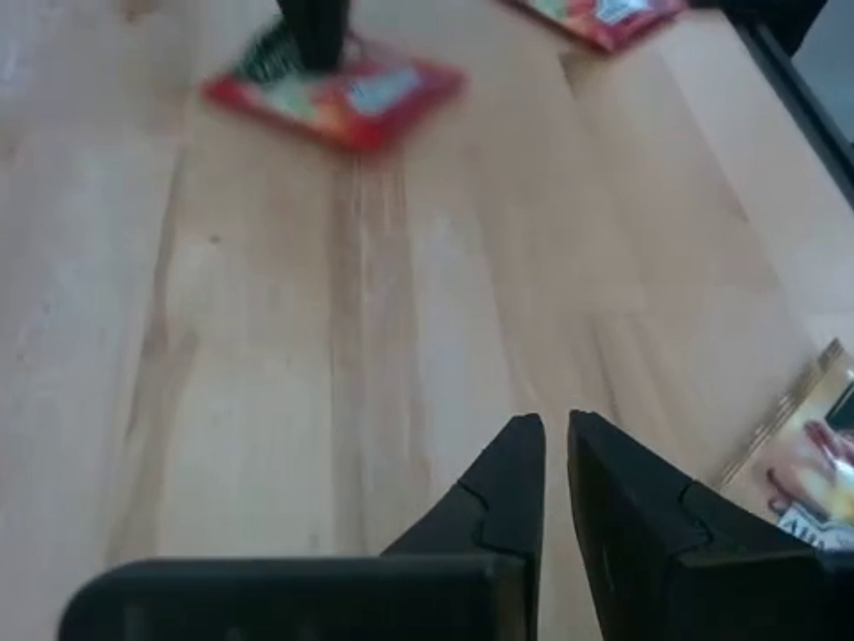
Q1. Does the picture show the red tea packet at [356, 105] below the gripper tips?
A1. No.

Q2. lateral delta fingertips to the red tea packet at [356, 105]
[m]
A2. Something like 0.061 meters to the left.

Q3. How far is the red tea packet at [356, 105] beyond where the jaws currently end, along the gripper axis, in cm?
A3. About 12.4 centimeters.

